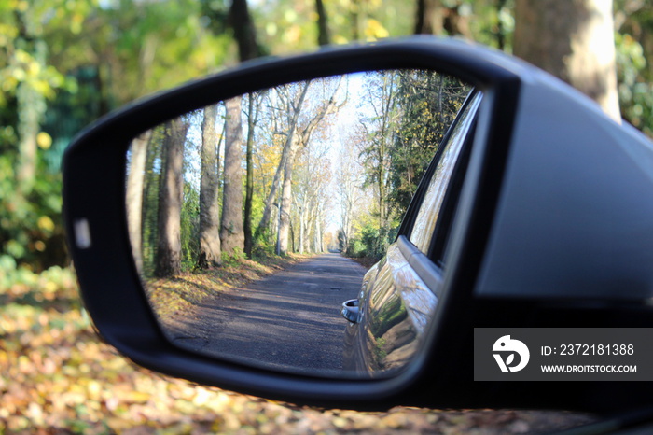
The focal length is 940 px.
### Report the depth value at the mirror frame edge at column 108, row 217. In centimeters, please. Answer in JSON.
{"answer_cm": 47.6}

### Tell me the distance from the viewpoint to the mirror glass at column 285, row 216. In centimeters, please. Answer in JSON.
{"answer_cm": 43.8}

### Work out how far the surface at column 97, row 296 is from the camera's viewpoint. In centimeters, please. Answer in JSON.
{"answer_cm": 46.9}

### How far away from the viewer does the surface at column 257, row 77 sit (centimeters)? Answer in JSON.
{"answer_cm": 44.6}

